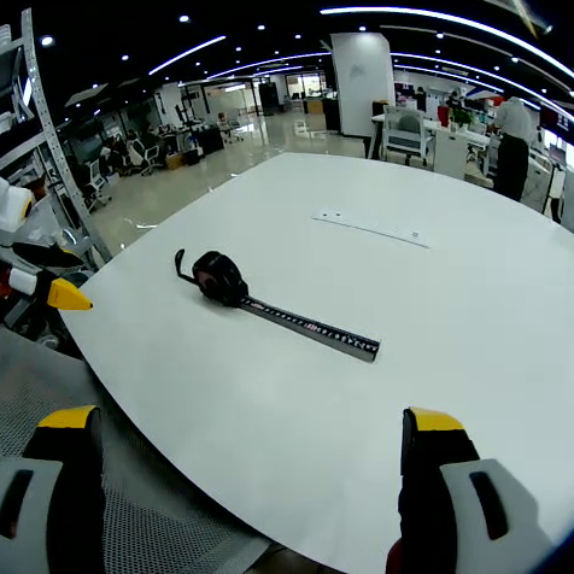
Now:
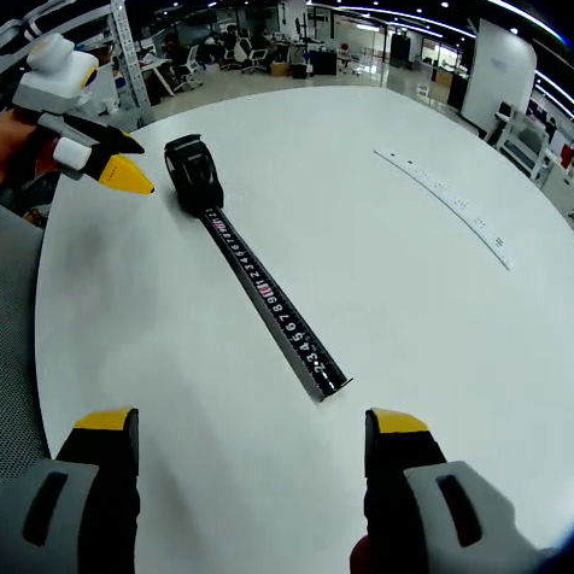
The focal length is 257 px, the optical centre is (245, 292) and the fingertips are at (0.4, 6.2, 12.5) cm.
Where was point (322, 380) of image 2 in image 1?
[369, 349]
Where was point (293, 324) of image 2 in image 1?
[337, 334]
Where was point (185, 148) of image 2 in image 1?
[216, 263]
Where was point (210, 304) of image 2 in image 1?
[275, 353]
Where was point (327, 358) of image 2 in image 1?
[363, 339]
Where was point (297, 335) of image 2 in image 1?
[343, 338]
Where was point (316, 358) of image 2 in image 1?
[358, 343]
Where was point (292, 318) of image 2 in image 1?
[334, 332]
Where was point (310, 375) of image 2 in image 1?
[361, 350]
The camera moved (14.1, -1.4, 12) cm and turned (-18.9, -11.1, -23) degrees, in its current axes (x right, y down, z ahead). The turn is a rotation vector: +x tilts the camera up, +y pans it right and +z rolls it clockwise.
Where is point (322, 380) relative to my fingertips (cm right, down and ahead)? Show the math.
Same point in image 1: (369, 349)
Lens distortion: too large to triangulate
Depth ≈ 16.9 cm
Right of the camera ≈ 5.5 cm
Down from the camera ≈ 6.3 cm
Offset = (right, down, depth) - fingertips = (5.5, 6.3, 16.9) - (0.4, 6.2, 12.5) = (5.1, 0.1, 4.4) cm
Between the fingers? no
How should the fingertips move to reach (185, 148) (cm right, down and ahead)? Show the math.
Same point in image 1: (216, 263)
Lens distortion: too large to triangulate
Depth ≈ 24.5 cm
Right of the camera ≈ -6.6 cm
Down from the camera ≈ -15.8 cm
Offset = (right, down, depth) - fingertips = (-6.6, -15.8, 24.5) - (0.4, 6.2, 12.5) = (-7.0, -22.0, 12.0) cm
Between the fingers? no
